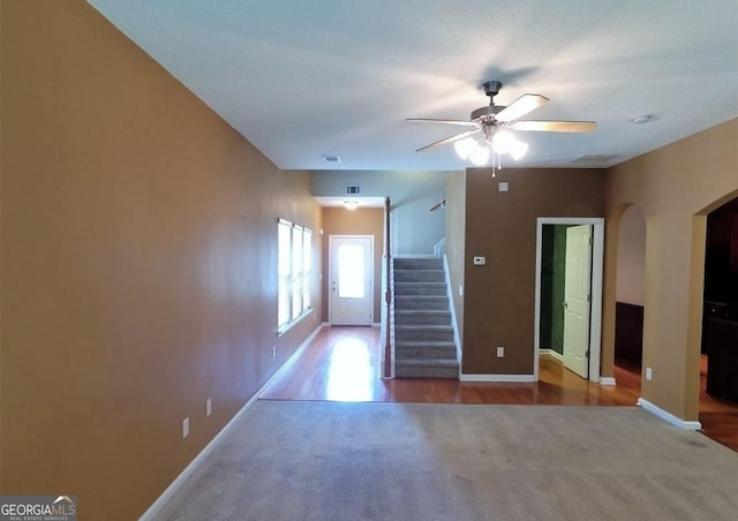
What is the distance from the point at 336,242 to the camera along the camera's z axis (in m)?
8.89

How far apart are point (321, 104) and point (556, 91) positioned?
1.59 metres

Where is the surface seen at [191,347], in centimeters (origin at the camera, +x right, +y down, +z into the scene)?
(-121, 60, 274)

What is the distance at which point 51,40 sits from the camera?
1.54 meters

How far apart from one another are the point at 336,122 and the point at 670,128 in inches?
110

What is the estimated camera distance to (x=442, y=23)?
1.86 metres

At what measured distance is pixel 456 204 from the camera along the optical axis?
5566 mm

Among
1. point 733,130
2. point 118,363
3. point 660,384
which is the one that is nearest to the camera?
point 118,363

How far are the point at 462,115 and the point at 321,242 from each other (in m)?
5.80

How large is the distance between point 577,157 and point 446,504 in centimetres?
371

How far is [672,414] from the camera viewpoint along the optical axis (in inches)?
146

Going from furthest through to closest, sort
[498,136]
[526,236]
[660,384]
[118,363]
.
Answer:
[526,236], [660,384], [498,136], [118,363]

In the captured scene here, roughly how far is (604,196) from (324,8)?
4437 mm

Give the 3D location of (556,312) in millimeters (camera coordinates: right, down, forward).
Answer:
(2977, 833, 6348)

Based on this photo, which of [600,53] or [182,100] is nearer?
[600,53]

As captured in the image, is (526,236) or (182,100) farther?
(526,236)

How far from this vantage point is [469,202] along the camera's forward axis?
496 centimetres

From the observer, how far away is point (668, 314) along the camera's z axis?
3.79 meters

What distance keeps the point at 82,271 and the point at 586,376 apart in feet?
17.7

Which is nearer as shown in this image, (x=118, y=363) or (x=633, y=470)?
(x=118, y=363)

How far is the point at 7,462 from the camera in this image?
1.38 metres

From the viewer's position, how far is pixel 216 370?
3.14 metres

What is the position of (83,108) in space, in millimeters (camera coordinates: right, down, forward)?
(-1226, -651, 1716)
